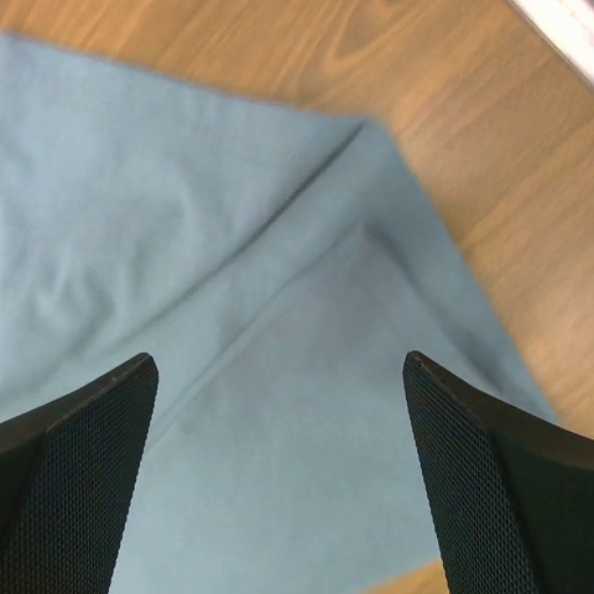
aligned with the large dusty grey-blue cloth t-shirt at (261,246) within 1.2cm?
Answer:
no
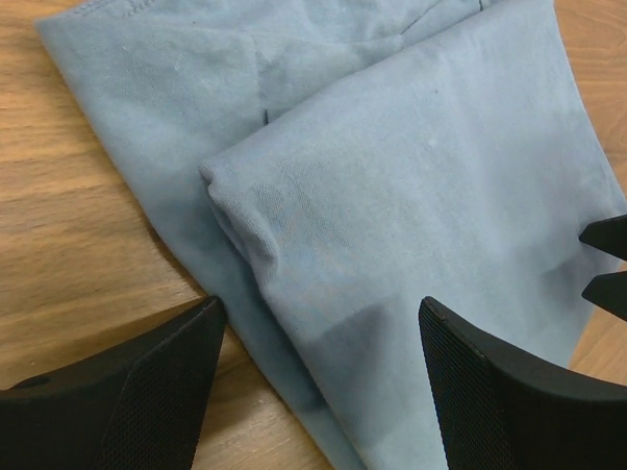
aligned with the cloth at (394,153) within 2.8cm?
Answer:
no
